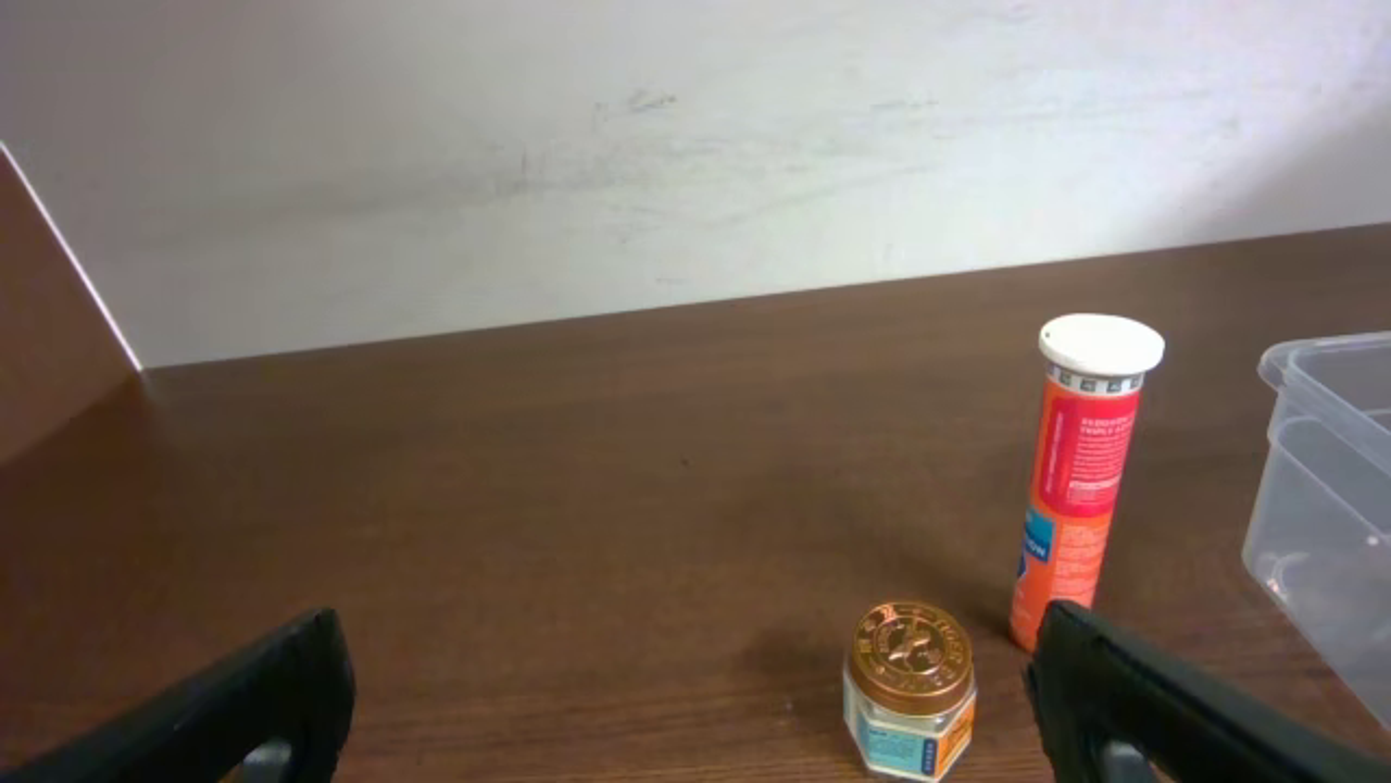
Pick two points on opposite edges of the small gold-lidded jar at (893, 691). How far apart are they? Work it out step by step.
Physical span ≈ 4.1 cm
Endpoints: (844, 691), (974, 691)
Apparent span = 974 - 844 = 130 px
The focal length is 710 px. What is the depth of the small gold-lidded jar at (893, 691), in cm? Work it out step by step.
Distance from the camera = focal length × physical span / apparent span = 710 × 4.1 / 130 = 22.4 cm
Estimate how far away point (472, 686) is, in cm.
30.2
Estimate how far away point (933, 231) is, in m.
0.61
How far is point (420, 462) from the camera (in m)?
0.46
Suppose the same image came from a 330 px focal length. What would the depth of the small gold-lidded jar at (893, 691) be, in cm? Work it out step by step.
Distance from the camera = focal length × physical span / apparent span = 330 × 4.1 / 130 = 10.4 cm
